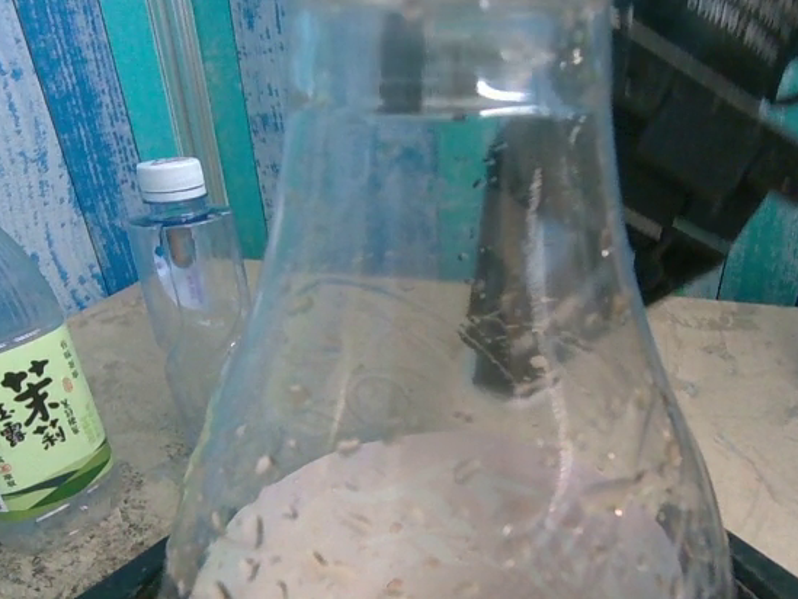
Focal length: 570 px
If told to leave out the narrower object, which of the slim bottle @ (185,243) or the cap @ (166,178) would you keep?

the slim bottle

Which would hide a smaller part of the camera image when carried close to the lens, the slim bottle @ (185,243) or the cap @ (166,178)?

the cap

